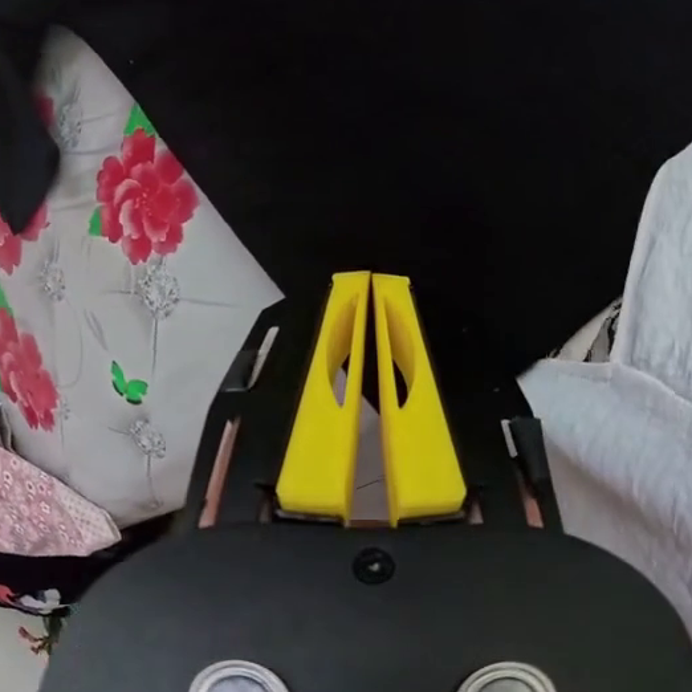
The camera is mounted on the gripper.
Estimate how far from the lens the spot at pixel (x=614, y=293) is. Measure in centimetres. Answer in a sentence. The distance between the lens and the spot at pixel (x=614, y=293) is 15.9 centimetres.
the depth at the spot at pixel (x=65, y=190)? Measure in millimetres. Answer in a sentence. Seen from the camera, the spot at pixel (x=65, y=190) lies at a depth of 207 millimetres.
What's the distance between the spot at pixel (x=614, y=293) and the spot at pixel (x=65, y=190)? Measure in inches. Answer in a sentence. The real-world distance between the spot at pixel (x=614, y=293) and the spot at pixel (x=65, y=190) is approximately 13.9 inches.
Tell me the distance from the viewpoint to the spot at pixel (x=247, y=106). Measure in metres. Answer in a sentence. The spot at pixel (x=247, y=106) has a depth from the camera of 0.153 metres.
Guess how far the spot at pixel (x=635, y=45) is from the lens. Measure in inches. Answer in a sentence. The distance from the camera to the spot at pixel (x=635, y=45) is 3.9 inches.
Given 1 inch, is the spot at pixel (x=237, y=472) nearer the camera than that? no
